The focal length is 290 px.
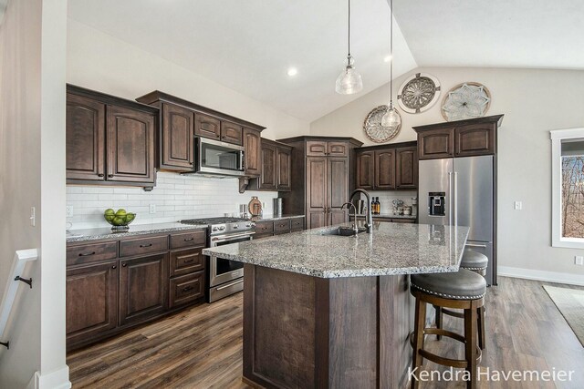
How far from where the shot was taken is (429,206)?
4531mm

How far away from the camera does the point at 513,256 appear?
4512mm

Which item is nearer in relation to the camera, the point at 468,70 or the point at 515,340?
the point at 515,340

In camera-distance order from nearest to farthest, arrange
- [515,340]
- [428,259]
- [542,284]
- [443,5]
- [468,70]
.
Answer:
[428,259], [515,340], [443,5], [542,284], [468,70]

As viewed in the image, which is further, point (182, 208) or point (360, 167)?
point (360, 167)

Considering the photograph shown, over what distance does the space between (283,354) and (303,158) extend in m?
4.00

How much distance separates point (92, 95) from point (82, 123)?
28 centimetres

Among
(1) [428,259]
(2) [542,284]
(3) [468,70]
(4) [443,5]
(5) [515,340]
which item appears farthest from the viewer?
(3) [468,70]

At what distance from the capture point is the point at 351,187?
5562 mm

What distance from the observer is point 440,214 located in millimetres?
4426

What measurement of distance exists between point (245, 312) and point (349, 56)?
2.11 meters

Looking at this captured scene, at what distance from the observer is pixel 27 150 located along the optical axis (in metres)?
1.97

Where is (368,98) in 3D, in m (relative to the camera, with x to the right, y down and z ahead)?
(1.56, -1.96, 5.91)

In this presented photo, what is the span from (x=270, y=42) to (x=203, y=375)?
12.3 feet

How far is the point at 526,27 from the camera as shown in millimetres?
3316

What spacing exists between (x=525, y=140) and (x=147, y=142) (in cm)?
526

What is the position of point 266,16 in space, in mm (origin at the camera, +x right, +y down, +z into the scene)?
(-293, -2077, 3375)

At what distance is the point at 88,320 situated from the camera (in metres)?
2.34

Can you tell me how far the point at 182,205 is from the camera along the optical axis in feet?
12.3

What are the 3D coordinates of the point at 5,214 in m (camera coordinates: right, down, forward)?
(-2.49, 0.17, 2.50)

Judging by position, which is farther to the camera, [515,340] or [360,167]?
[360,167]

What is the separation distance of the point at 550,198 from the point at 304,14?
4.33 m

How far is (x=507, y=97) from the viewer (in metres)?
4.55
